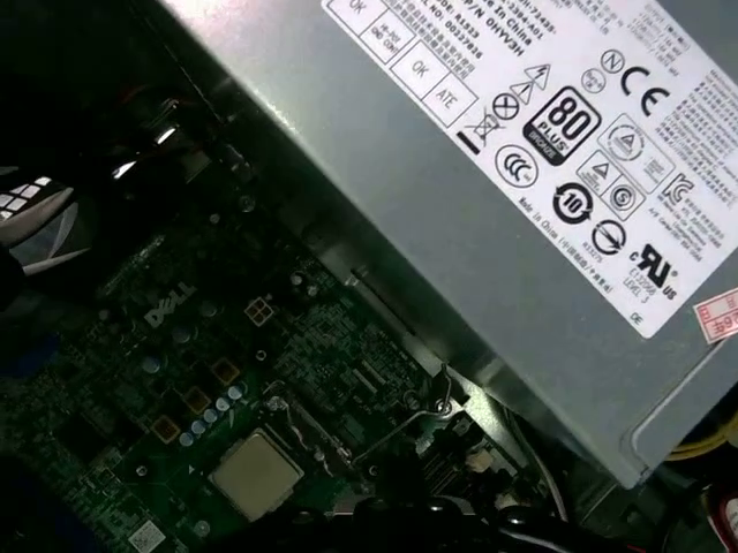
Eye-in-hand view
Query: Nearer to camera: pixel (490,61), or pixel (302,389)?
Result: pixel (490,61)
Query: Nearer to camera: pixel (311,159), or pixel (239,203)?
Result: pixel (311,159)
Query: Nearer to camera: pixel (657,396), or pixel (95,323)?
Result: pixel (657,396)
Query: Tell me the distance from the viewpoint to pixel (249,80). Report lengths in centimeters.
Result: 7.3 cm
